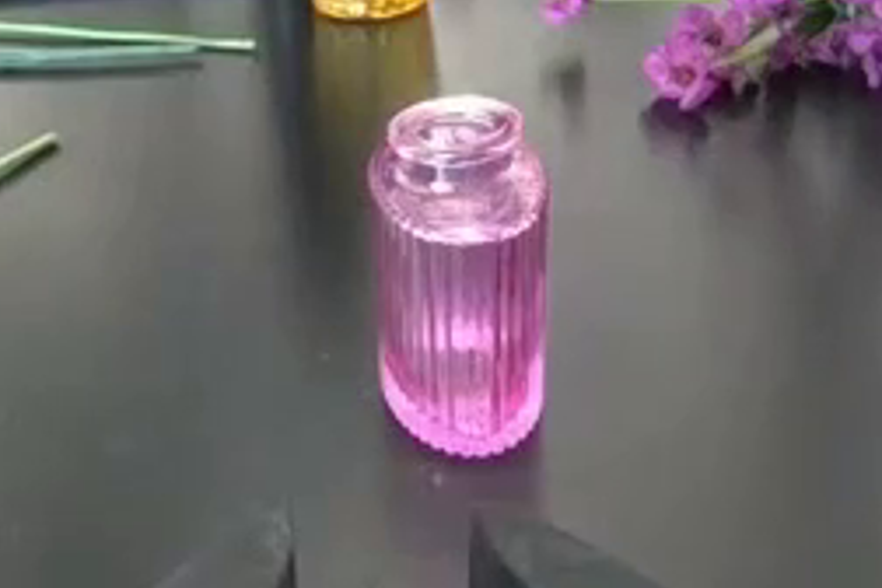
Query: Tell me the actual length of the pink vase seen at (456, 176). Round it.
Result: 0.09 m
Query: From this photo, how wide is the pink vase seen at (456, 176)? Round it.
Result: 0.04 m
